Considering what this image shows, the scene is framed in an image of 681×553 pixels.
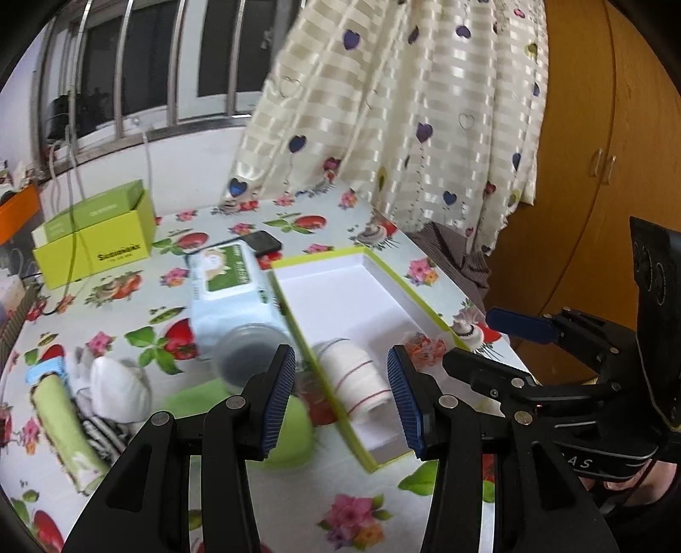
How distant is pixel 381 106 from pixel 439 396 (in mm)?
680

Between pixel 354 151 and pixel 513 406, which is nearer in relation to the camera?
pixel 513 406

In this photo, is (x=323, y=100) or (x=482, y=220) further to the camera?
(x=482, y=220)

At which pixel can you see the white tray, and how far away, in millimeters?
(341, 294), 359 millimeters

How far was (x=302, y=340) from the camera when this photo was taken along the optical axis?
254 millimetres

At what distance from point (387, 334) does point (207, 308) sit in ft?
0.67

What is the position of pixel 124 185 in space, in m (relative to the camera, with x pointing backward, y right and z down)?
(-0.373, -0.438, -0.205)

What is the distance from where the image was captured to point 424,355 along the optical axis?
0.25 meters

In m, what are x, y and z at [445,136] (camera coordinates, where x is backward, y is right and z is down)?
(-0.640, 0.317, -0.442)

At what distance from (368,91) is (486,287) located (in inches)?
25.35

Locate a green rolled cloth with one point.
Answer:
(64, 426)

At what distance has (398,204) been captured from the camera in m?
0.77

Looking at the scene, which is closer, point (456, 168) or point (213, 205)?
point (213, 205)

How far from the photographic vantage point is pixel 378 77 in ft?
1.46

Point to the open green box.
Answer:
(94, 238)

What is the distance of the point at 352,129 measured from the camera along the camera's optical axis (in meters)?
0.54

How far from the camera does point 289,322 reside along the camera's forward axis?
0.951ft

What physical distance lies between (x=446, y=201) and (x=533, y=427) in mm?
842

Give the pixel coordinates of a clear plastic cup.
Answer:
[247, 353]

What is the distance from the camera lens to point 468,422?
0.212 feet

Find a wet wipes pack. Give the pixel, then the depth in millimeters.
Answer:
(228,294), 246 millimeters

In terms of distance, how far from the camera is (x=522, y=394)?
9.0cm
